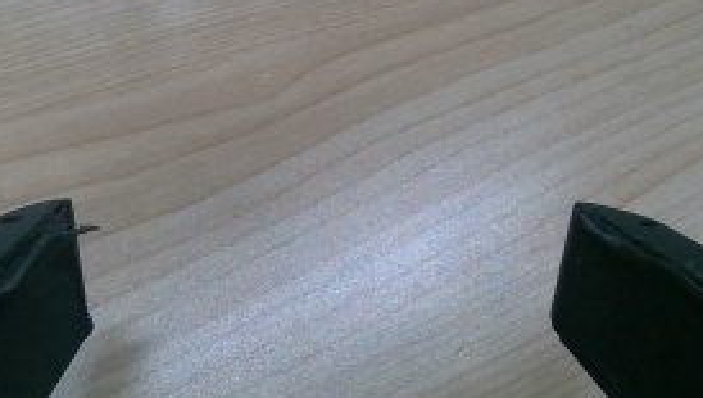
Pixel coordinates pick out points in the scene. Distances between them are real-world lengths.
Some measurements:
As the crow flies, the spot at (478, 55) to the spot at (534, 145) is 3.5 centimeters.
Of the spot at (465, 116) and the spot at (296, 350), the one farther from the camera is the spot at (465, 116).
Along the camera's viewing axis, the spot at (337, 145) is 14.9 centimeters out.
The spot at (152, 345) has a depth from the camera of 11.1 centimeters.
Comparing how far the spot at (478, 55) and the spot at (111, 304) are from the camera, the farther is the spot at (478, 55).
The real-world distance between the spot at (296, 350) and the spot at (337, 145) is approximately 5.7 centimeters.
